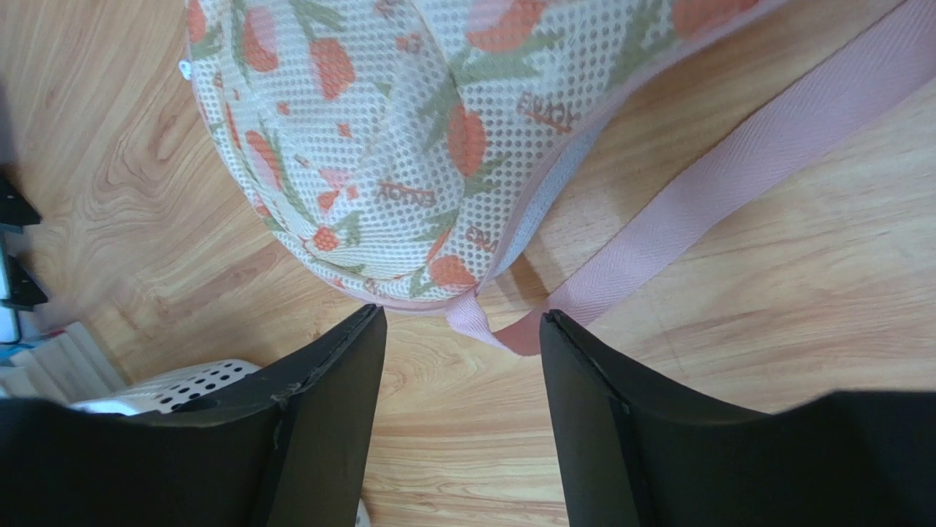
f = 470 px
Input: how far left-right is the pink fabric at (882,66) relative to the hand
Tell me briefly.
Output: Around 109 millimetres to the right.
Input: I need the approach-axis distance from the fingertips to the pink fabric at (882,66). Tell me briefly.
Output: 34 millimetres.
